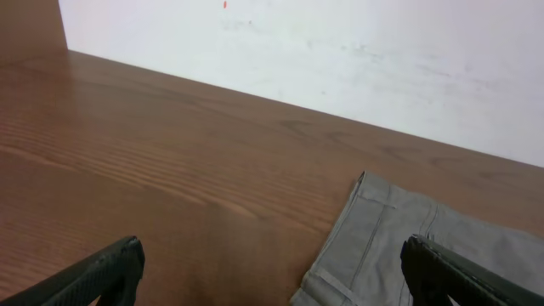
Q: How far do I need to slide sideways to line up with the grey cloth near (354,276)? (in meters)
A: 0.082 m to the right to line up with the grey cloth near (354,276).
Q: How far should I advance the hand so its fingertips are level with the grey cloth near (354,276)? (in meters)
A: About 0.124 m.
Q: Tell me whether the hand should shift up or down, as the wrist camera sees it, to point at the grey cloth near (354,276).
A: In the picture, down.
